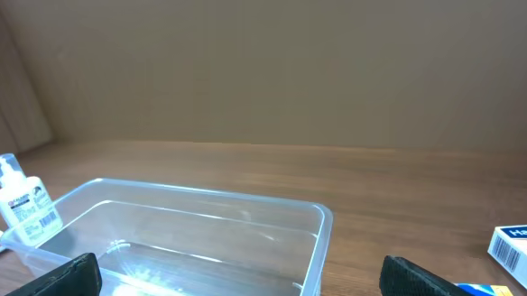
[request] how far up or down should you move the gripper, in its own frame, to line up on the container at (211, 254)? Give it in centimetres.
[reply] 18.7 cm down
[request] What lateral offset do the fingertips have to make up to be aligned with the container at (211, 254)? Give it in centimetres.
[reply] 4.7 cm left
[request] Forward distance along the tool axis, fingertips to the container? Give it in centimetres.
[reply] 21.4 cm
